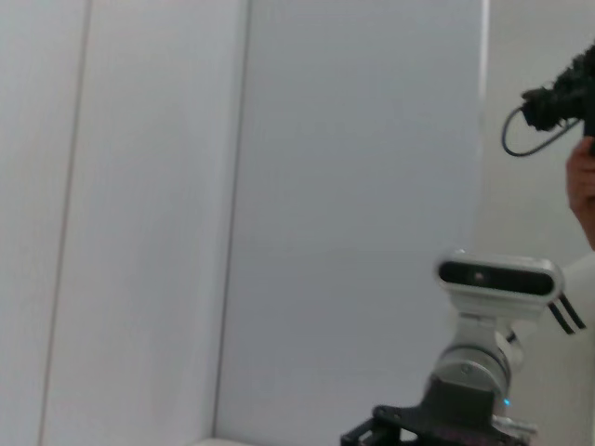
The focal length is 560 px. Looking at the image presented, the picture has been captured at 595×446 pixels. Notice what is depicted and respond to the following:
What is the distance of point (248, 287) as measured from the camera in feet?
2.866

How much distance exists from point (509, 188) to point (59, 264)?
1137mm

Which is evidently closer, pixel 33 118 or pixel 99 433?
pixel 33 118

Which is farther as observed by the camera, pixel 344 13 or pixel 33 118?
pixel 344 13

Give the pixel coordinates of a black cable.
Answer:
[504, 132]

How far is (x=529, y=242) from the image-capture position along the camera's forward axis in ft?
4.496

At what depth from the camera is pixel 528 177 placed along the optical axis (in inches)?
54.35

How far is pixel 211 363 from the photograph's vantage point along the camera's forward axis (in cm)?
85.5

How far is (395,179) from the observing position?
81.3cm

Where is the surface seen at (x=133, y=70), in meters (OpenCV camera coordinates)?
(-0.177, -0.174, 0.639)

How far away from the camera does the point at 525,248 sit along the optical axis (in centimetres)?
137.3

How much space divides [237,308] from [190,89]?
336 millimetres

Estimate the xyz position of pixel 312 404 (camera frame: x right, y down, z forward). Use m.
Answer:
(0.031, 0.260, 0.824)

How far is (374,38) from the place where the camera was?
84.3 centimetres

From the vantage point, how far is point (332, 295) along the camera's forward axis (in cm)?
82.9

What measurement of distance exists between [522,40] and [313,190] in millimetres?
885

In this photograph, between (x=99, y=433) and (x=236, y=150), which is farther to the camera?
(x=236, y=150)

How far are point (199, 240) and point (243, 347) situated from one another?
0.188 metres
